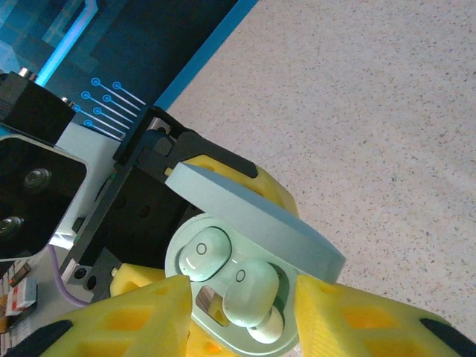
shift to point the jaws at the raised lid seen at (x=260, y=219) - 0.5 cm to the right, 2.7 cm up
the raised lid seen at (x=260, y=219) z-depth - 8.1 cm
